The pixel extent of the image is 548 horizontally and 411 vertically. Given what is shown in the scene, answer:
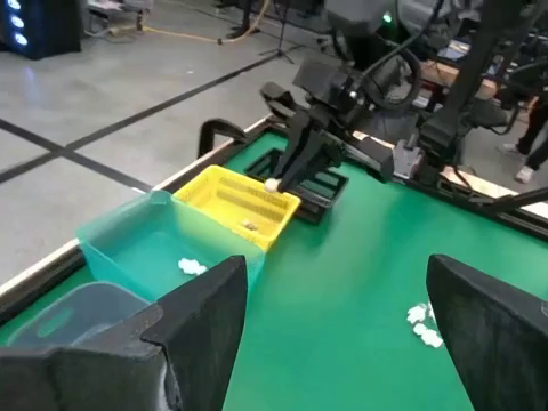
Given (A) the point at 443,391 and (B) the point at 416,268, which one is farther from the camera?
(B) the point at 416,268

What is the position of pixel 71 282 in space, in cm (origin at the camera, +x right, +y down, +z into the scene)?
(-23.5, 9.0, 44.7)

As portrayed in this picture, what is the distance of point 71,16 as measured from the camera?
119.21 inches

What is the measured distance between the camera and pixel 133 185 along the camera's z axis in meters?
1.874

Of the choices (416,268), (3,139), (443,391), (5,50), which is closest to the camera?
(443,391)

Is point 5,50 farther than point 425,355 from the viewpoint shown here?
Yes

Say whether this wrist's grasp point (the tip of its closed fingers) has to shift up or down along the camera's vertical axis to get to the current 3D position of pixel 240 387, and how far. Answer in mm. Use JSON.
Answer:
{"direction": "down", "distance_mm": 170}

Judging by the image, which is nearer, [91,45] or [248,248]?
[248,248]

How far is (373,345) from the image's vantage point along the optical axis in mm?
458

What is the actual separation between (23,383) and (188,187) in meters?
0.532

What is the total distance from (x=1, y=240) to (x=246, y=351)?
1405 millimetres

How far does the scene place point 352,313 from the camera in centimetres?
49.4

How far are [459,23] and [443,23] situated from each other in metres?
0.047

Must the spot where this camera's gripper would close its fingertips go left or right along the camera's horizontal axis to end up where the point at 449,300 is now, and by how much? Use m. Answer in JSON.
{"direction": "right", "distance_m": 0.025}

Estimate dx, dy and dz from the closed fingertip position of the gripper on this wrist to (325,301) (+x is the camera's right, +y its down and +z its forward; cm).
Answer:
(5.3, 11.2, 39.3)

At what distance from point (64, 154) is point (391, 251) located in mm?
1878

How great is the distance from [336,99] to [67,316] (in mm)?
344

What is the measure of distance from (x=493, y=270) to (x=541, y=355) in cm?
66.2

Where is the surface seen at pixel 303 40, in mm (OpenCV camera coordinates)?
(375, -2085, 4660)

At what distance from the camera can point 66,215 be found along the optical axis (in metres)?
1.617

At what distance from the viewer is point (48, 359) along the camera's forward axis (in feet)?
0.122

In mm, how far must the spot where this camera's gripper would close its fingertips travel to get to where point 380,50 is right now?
343

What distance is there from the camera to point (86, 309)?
1.265 ft

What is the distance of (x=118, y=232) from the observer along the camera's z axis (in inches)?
18.70

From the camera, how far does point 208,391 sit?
7.7 cm

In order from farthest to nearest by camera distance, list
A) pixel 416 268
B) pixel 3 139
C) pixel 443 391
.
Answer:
pixel 3 139 → pixel 416 268 → pixel 443 391

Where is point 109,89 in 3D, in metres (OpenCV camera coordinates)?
(-1.165, -0.824, 2.720)
